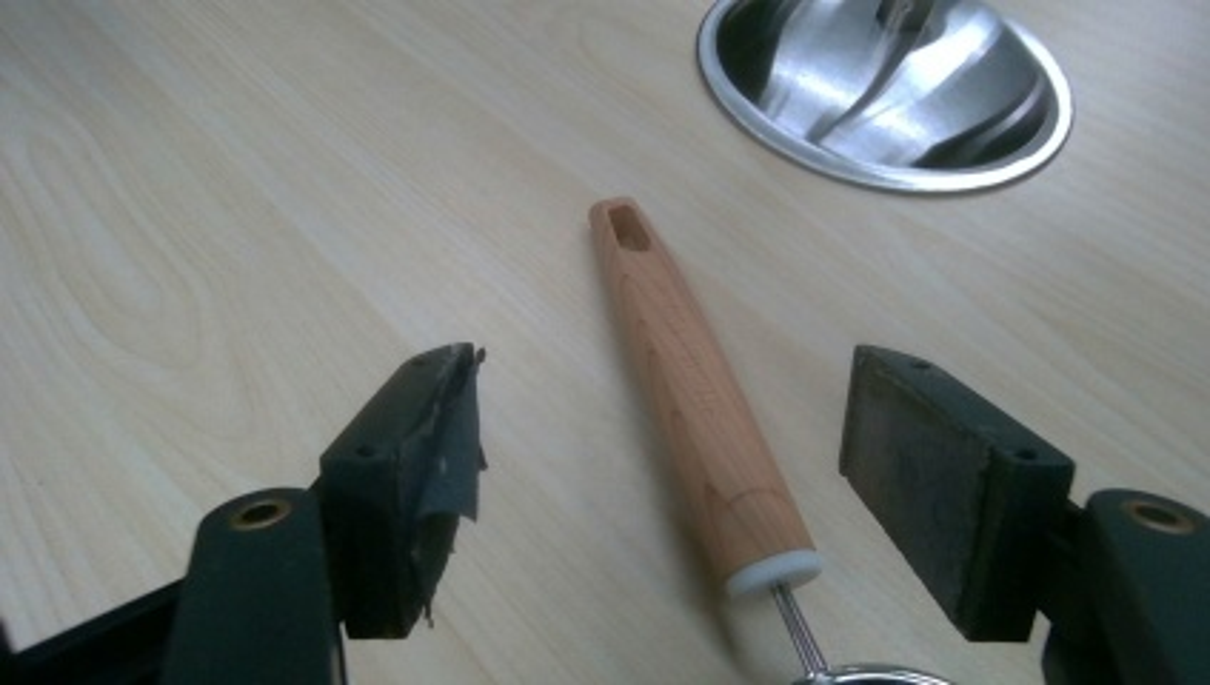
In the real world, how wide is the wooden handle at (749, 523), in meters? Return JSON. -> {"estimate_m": 0.021}
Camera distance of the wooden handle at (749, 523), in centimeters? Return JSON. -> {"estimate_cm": 13.1}
